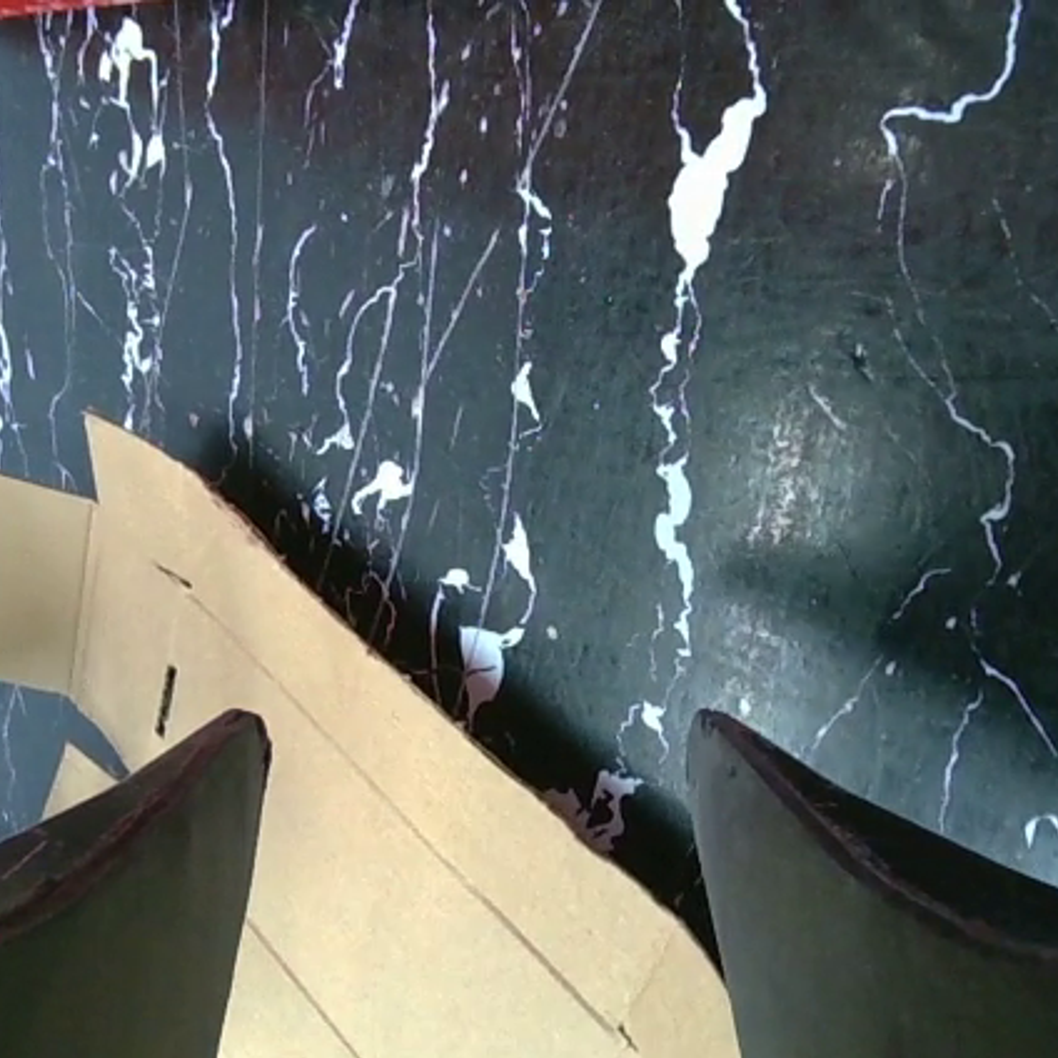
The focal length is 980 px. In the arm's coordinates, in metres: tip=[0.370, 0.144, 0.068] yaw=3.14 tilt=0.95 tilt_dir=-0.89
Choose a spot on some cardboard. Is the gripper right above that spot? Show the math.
Cardboard: pixel (450, 974)
Spot straight below the gripper: (672, 668)
Gap right in the image: about -0.066 m
Gap up in the image: about -0.093 m
Image right, in the arm's axes = (cos(yaw), sin(yaw)) = (cos(3.14), sin(3.14)) = (-1.000, 0.002)
Image up, in the arm's axes = (-sin(yaw), cos(yaw)) = (-0.002, -1.000)
Move = gap right * image right + gap up * image up = -0.066 * (-1.000, 0.002) + (-0.093) * (-0.002, -1.000) = (0.066, 0.093) m
Goal = tip + move = (0.370, 0.144) + (0.066, 0.093) = (0.436, 0.237) m
Distance to move = sqrt(0.066^2 + 0.093^2) = 0.114 m
Lined up (within 0.02 m)? 0.114 >= 0.02, so no
